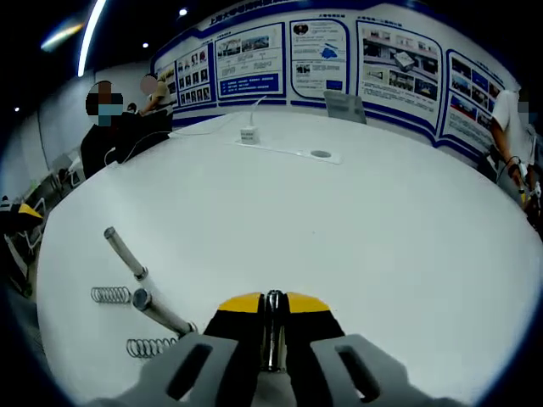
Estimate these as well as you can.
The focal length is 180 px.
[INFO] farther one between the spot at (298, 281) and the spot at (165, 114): the spot at (165, 114)
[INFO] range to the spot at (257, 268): 6 inches
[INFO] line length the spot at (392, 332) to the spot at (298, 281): 4 inches
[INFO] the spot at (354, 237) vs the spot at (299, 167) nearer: the spot at (354, 237)
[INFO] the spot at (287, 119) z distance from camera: 27 inches
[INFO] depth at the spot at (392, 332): 3 inches
